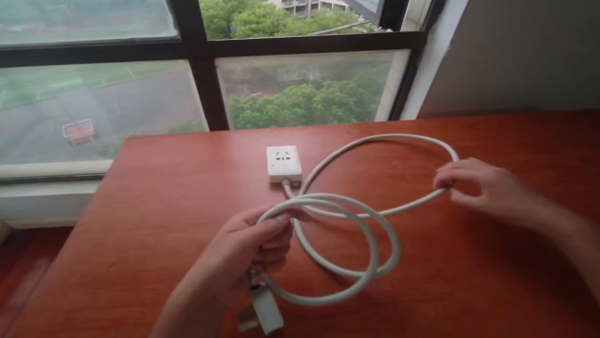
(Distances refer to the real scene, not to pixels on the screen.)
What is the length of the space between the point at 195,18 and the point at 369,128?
19.08 inches

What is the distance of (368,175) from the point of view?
520mm

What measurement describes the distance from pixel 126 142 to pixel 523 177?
2.271 ft

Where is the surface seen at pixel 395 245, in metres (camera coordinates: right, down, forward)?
(0.097, 0.101, 0.362)

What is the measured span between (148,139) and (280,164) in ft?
0.94

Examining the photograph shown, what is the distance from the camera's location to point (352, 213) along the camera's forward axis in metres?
0.35

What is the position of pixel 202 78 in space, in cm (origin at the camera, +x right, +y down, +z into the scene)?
(-23.5, -28.1, 64.7)

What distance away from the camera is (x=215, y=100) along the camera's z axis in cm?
72.6

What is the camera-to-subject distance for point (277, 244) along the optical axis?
0.34 metres

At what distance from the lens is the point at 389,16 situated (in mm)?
609

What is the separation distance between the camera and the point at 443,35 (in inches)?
22.88

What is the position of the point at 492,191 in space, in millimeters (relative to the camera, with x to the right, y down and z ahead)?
(219, 29, 385)

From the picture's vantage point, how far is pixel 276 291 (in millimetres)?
362

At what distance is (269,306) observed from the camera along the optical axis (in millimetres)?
340

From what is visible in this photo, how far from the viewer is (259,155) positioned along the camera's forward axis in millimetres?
571
